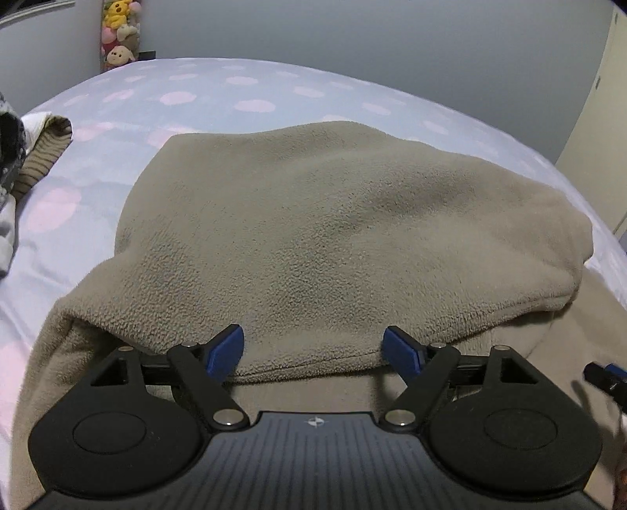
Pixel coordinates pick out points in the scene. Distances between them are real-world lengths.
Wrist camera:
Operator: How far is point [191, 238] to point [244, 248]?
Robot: Approx. 3.2 centimeters
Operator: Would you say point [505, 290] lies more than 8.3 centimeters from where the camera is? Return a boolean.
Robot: True
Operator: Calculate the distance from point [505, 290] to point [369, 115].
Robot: Approx. 43.0 centimeters
